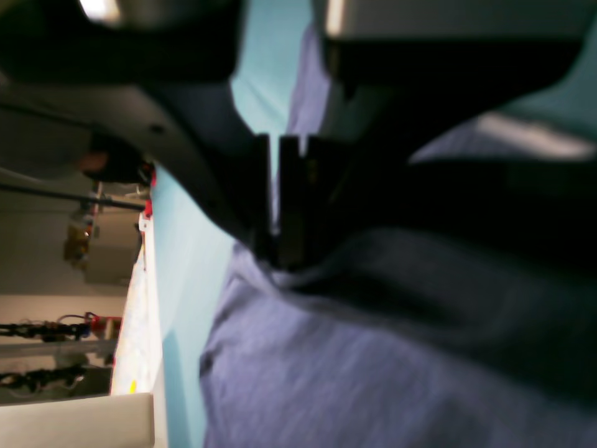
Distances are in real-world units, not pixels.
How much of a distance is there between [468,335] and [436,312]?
0.014 metres

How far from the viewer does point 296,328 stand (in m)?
0.218

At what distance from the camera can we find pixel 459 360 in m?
0.131

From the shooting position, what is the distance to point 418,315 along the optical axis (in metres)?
0.147

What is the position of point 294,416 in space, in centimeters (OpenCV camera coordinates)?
(-0.3, 11.9, 20.8)

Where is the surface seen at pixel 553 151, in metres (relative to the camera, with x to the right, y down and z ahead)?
(0.082, -0.023, 0.115)

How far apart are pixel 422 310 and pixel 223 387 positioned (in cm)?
23.3

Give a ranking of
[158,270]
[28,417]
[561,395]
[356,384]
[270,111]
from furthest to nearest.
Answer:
[158,270]
[28,417]
[270,111]
[356,384]
[561,395]

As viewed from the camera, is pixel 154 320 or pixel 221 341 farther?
pixel 154 320

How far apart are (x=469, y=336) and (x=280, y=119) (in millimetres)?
230

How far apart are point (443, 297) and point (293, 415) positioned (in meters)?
0.127

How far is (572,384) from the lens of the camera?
101 millimetres

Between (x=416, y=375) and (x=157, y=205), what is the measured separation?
2.872ft

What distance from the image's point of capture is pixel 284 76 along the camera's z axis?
12.03 inches

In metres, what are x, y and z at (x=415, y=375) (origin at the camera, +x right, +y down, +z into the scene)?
(0.049, 0.064, 0.146)

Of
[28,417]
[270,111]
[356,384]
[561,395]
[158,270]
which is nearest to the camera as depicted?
[561,395]

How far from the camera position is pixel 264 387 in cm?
24.3

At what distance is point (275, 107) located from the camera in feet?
1.024

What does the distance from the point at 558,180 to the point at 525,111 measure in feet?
0.092

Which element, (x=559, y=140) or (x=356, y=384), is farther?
(x=356, y=384)

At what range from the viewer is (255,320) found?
27.0cm

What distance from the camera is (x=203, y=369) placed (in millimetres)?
359

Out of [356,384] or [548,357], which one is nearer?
[548,357]
